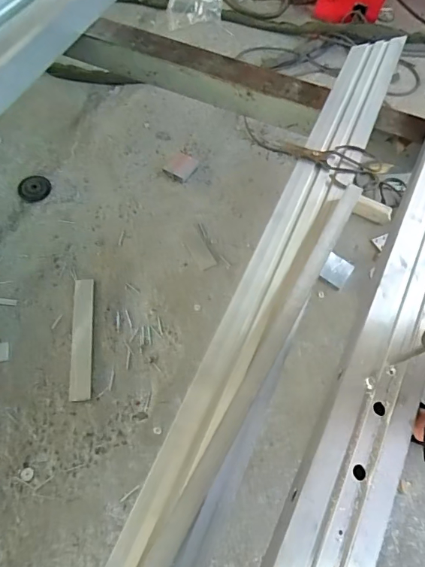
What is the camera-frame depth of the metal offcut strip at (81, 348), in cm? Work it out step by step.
Opposite edges: (83, 279), (79, 401)
Actual size across the view: about 31.8 cm
Size in pixels = sqrt((83 - 79)^2 + (401 - 279)^2) = 122 px
Focal length: about 420 px
Distance = focal length * actual size / size in pixels = 420 * 31.8 / 122 = 109.5 cm
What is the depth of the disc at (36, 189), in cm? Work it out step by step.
Opposite edges: (17, 189), (51, 189)
Actual size across the view: about 10.7 cm
Size in pixels = 51 - 17 = 34 px
Distance = focal length * actual size / size in pixels = 420 * 10.7 / 34 = 132.2 cm
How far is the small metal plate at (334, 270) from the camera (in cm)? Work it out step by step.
Opposite edges: (343, 259), (328, 284)
Actual size across the view: about 8.3 cm
Size in pixels = sqrt((343 - 328)^2 + (284 - 259)^2) = 29 px
Distance = focal length * actual size / size in pixels = 420 * 8.3 / 29 = 120.2 cm
